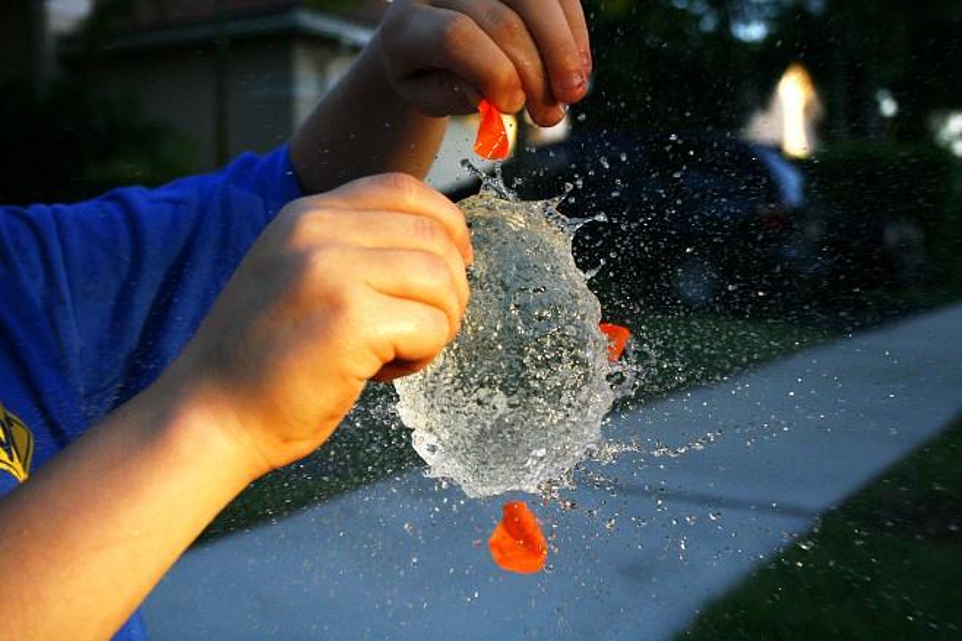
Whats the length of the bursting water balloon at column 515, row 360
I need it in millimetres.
Roughly 94 millimetres.

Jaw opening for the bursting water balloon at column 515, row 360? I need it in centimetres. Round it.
Roughly 7 centimetres.

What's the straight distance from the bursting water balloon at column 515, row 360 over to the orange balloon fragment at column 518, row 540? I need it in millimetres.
Roughly 56 millimetres.

